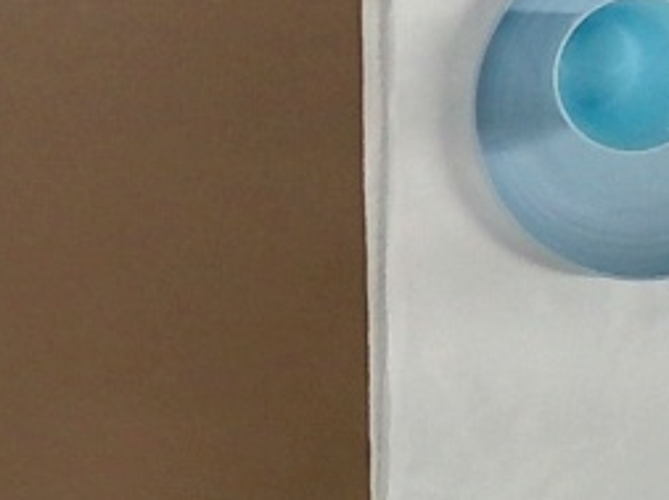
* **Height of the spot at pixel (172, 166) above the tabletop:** 0 inches
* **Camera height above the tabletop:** 23 inches
